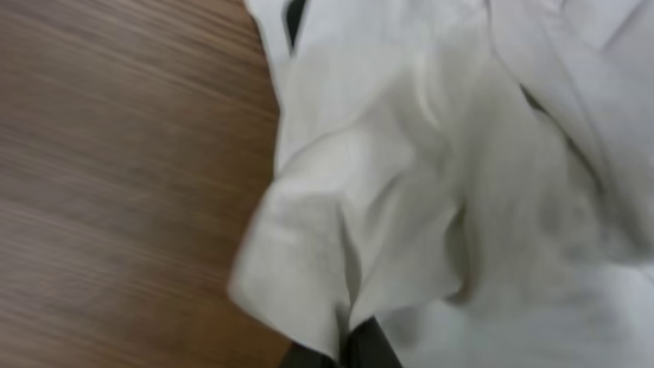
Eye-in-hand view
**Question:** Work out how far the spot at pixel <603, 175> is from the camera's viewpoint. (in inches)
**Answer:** Close to 5.7 in.

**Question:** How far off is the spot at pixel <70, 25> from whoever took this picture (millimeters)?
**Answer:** Close to 131 mm.

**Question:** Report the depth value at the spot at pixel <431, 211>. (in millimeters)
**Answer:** It's 143 mm away.

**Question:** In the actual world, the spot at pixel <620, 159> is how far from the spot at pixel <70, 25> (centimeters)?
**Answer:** That's roughly 20.4 cm.

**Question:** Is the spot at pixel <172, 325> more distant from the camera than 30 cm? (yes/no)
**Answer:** no

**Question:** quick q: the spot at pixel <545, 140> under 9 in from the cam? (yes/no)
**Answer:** yes

